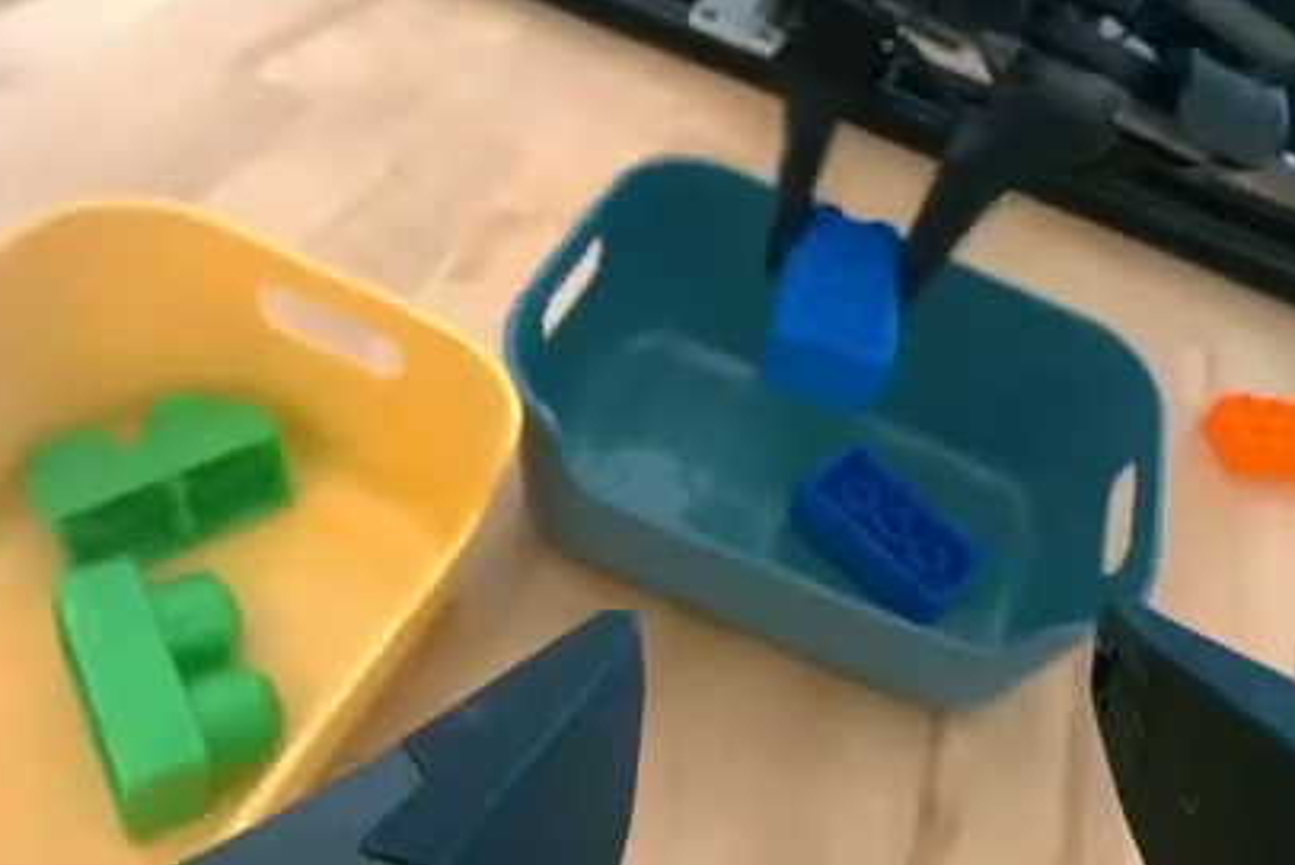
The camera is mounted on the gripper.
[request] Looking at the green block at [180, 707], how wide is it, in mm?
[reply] Around 38mm.
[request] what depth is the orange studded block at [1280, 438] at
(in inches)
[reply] Around 18.6in.
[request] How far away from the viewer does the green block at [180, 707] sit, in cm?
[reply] Around 25.3cm.
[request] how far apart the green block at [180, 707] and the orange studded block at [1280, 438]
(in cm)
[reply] Around 44.5cm.
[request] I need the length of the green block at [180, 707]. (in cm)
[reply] Around 6.8cm.
